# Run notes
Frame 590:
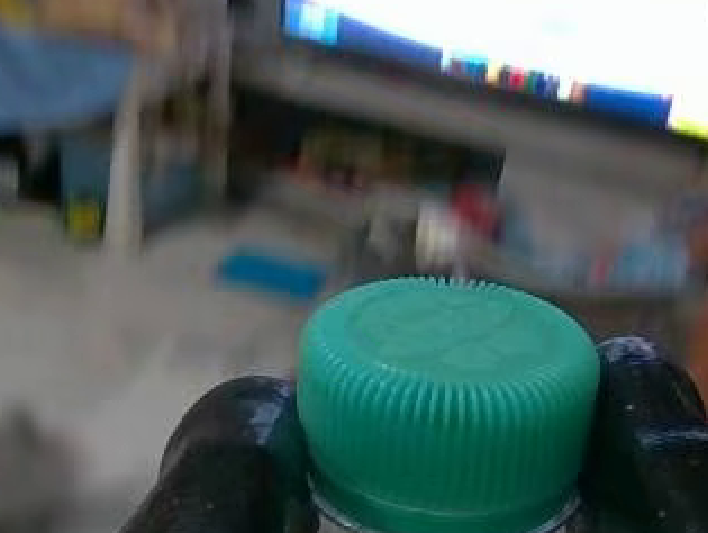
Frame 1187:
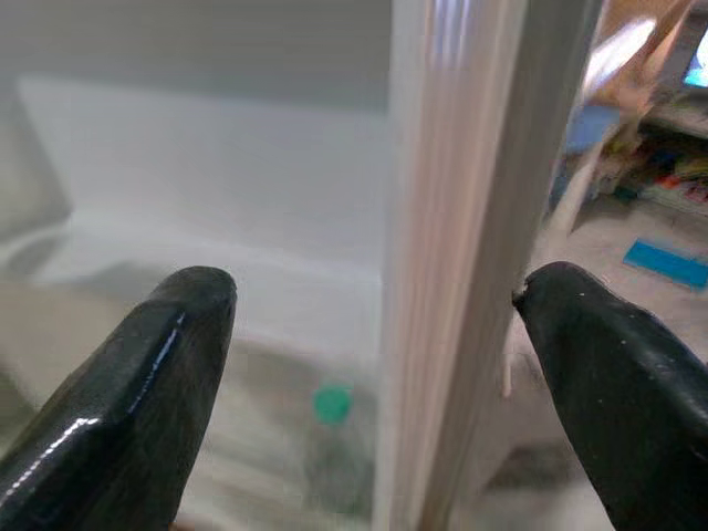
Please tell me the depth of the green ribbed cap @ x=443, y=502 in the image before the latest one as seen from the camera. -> 0.078 m
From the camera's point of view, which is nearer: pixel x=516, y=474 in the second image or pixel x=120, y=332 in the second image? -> pixel x=120, y=332 in the second image
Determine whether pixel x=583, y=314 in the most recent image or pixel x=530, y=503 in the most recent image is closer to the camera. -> pixel x=583, y=314 in the most recent image
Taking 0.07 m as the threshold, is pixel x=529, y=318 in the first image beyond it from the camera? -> yes
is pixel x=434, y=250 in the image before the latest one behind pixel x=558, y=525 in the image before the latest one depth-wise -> yes
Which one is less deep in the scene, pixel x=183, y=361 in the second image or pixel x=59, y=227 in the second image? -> pixel x=183, y=361 in the second image
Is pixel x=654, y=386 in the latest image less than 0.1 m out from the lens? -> yes
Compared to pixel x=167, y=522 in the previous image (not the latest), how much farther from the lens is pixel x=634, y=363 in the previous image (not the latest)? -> 0.022 m
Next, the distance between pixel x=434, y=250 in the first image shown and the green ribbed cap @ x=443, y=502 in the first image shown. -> 1.316 m
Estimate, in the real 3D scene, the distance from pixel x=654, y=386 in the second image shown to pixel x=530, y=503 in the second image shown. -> 0.960 m
